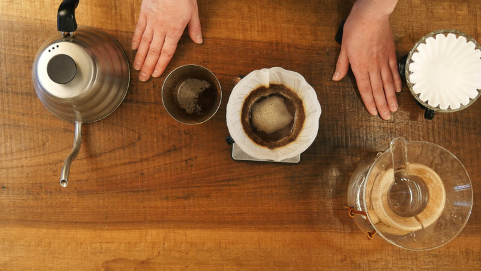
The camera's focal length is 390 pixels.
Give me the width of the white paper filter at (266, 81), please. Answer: 123 mm
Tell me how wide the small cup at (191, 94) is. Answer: 85 mm
